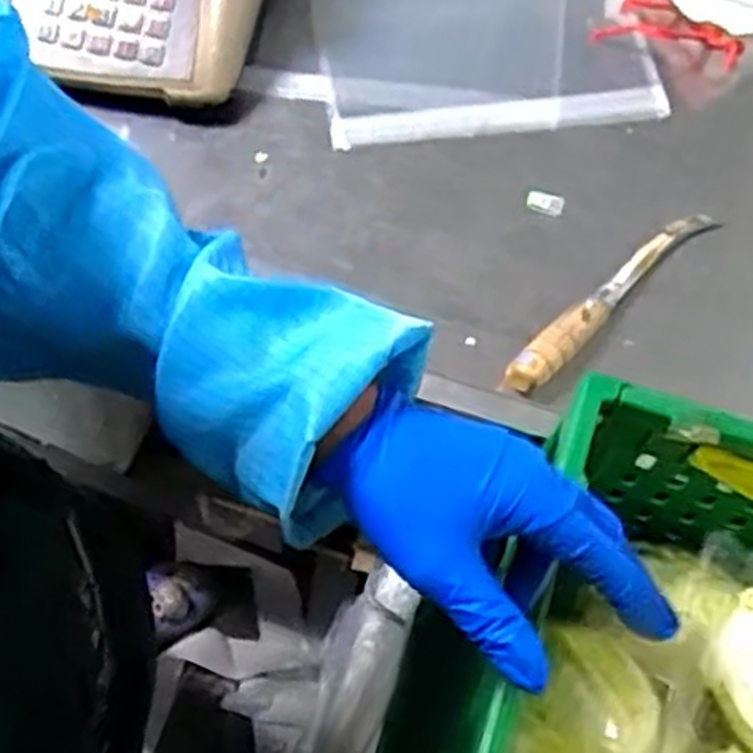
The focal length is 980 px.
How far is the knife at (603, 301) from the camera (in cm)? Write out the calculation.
Edges: (504, 390), (710, 216)
Real size parallel to the image plane ≈ 18.0 cm
Apparent size = √((710 − 504)² + (390 − 216)²) = 270 px
Depth = focal length × real size / apparent size = 980 × 18.0 / 270 = 65.3 cm
